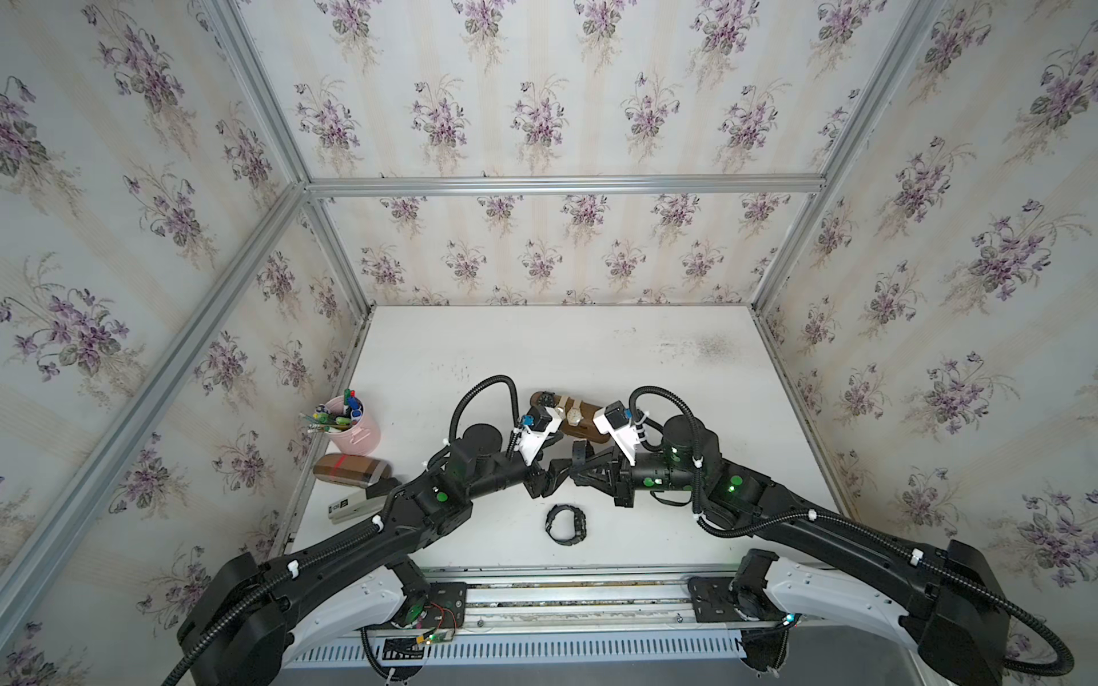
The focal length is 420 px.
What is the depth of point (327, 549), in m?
0.467
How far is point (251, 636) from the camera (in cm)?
38.3
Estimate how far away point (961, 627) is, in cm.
39.1
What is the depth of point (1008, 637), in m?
0.420
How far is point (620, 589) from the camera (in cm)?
76.3
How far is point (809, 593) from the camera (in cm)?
57.5
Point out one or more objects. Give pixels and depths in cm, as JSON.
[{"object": "black round bracelet watch", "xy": [580, 532], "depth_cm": 78.3}, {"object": "pink pen cup", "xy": [344, 418], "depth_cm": 84.1}, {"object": "aluminium mounting rail", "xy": [637, 599], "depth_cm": 75.7}, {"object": "brown plaid case", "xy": [349, 469], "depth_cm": 86.6}]
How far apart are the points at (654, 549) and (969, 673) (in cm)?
45.4
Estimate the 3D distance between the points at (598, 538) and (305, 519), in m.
0.586
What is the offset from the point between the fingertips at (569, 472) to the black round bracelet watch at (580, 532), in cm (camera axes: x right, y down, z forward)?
2.4, 14.6, 11.0
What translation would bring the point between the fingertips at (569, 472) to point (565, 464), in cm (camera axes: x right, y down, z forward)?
-0.7, -1.3, -0.1
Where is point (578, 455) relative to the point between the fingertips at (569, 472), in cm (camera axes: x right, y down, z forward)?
1.4, -2.9, -0.5
